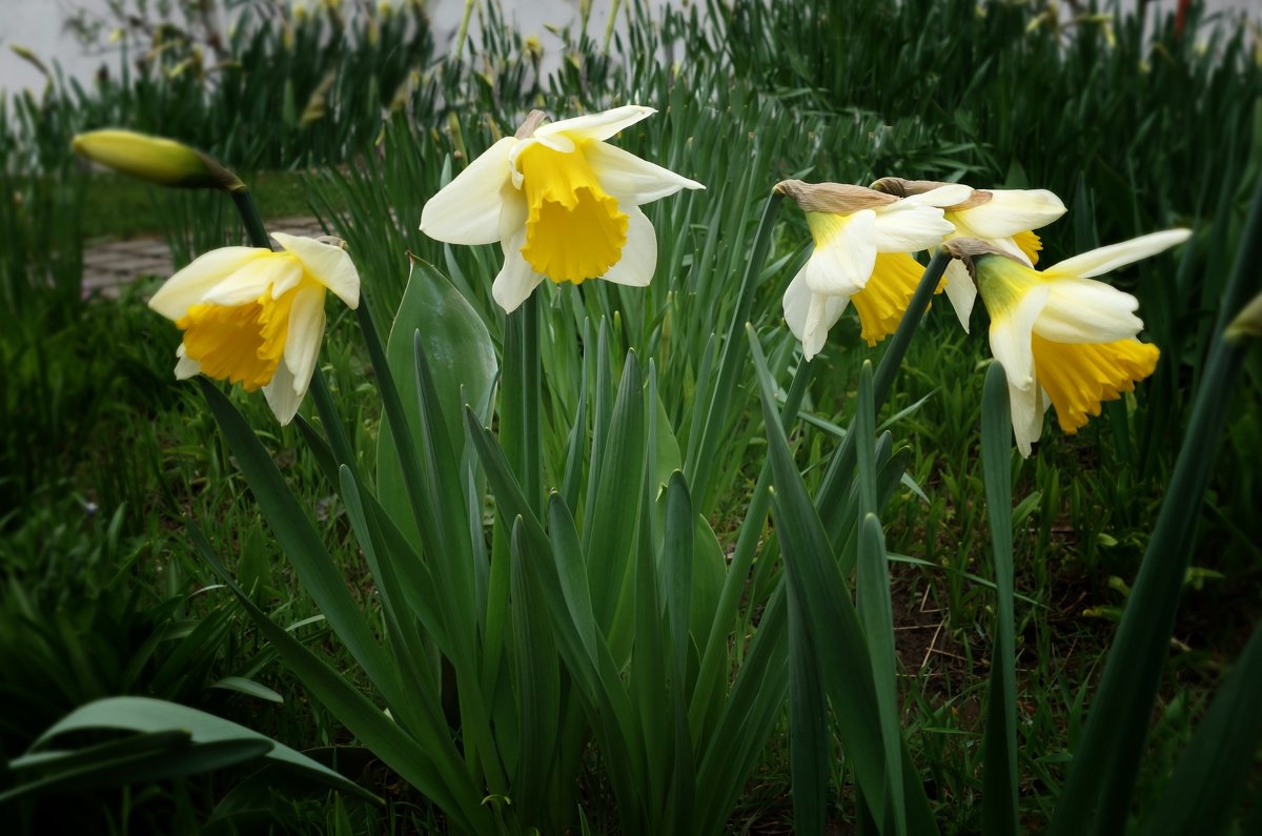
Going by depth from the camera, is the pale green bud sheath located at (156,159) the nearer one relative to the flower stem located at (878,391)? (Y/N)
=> Y
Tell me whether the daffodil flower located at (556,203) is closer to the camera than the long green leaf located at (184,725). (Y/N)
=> N
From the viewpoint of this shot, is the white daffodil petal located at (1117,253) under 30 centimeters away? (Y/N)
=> N
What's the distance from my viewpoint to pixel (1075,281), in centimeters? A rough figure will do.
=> 42 centimeters
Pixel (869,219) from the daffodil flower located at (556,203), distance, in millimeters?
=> 107 millimeters
